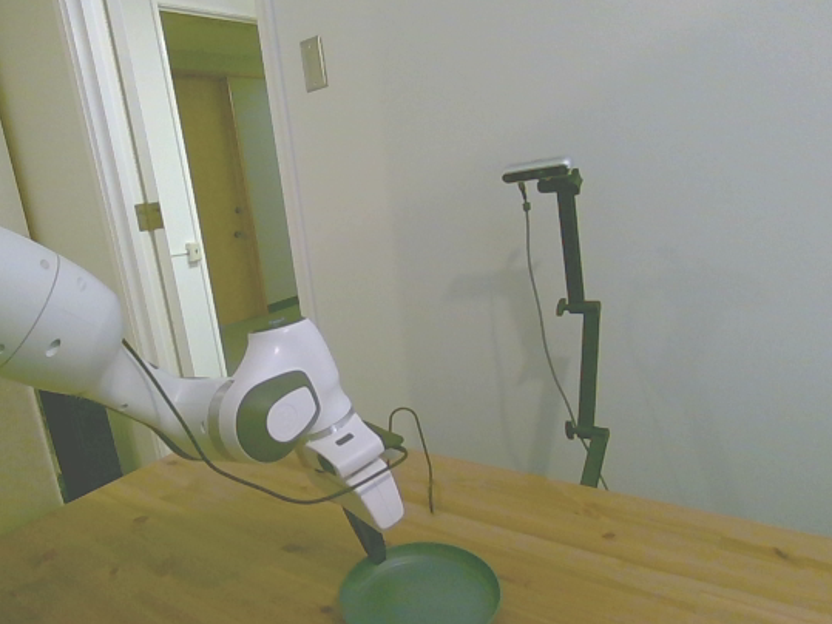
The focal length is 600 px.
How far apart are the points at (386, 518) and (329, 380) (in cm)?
16.7
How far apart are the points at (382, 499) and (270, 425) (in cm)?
15.9
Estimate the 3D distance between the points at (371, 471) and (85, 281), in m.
0.36
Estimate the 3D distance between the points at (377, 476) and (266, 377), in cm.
16.8
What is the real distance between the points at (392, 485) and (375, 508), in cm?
3.2
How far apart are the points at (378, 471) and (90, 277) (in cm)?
36.4
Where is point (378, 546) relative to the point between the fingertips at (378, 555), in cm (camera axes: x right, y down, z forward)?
-0.1, -1.7, -1.6
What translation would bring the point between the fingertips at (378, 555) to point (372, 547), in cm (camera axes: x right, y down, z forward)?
-0.9, -1.7, -2.1
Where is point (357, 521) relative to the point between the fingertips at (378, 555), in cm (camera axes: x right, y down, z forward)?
-2.9, -5.4, -3.2
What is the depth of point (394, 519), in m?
0.68
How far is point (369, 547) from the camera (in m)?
0.77
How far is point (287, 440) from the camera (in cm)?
62.4
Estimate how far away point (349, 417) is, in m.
0.71
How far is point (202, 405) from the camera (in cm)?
64.9
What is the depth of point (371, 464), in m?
0.68
